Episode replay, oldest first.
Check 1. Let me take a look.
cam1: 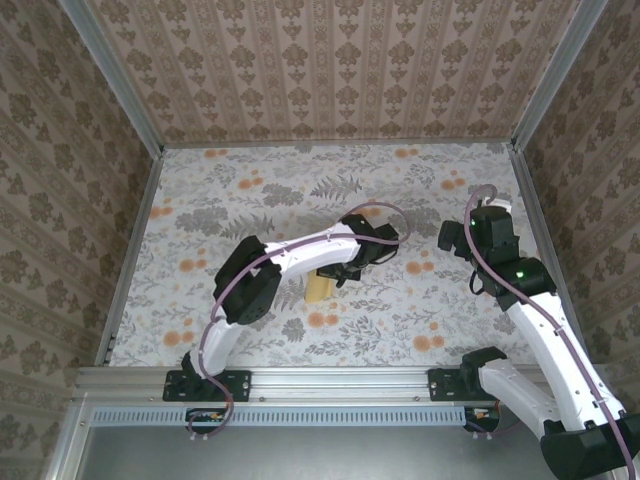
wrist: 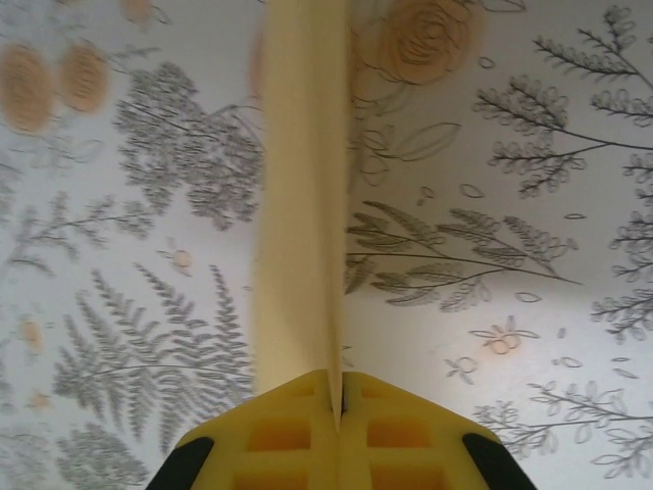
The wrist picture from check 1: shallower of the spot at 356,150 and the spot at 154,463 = spot at 356,150
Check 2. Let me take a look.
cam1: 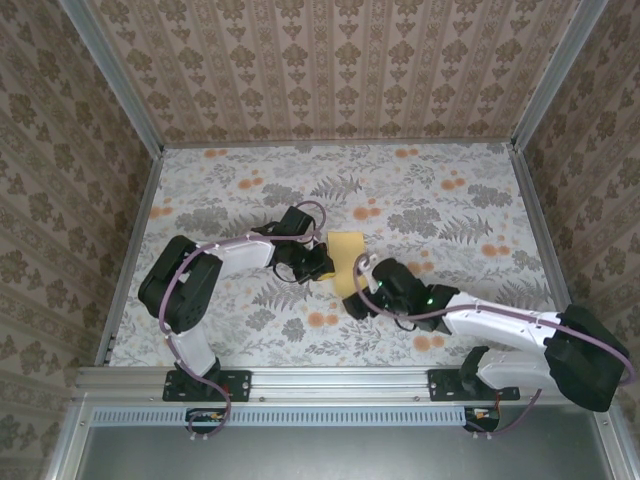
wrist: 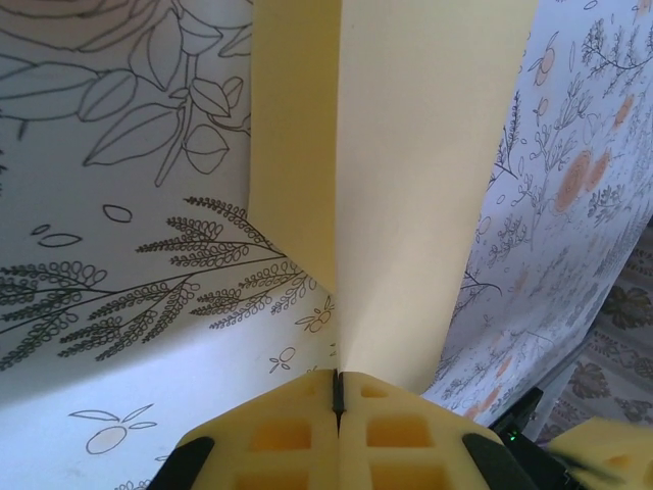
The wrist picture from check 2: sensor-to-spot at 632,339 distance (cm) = 57
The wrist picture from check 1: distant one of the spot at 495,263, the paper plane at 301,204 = paper plane at 301,204
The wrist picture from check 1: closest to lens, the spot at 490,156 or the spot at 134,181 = spot at 490,156
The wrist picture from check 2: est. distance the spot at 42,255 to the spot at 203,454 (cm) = 4
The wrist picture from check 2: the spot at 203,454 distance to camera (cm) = 6
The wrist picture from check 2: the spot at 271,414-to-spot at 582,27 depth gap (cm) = 9
